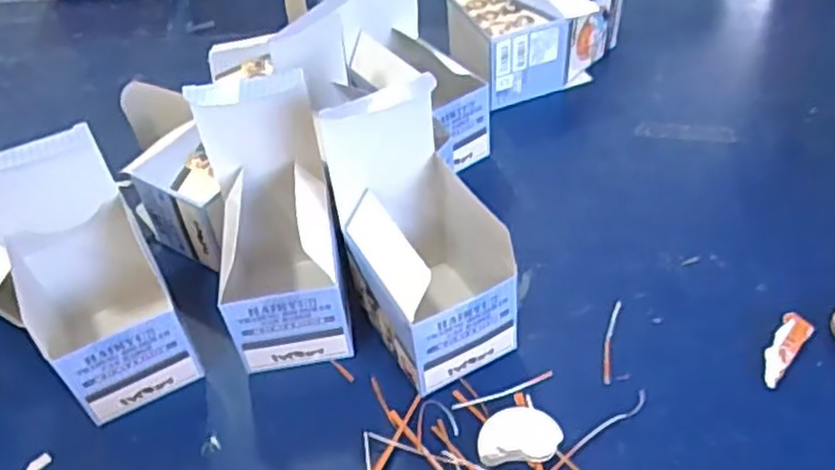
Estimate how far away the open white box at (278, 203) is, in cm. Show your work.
Edge pixels: (244, 80), (291, 367)
Physical size ≈ 19.6 cm
Apparent size = √((291 − 244)² + (367 − 80)²) = 291 px
Focal length ≈ 750 px
Depth = focal length × physical size / apparent size = 750 × 19.6 / 291 = 50.5 cm
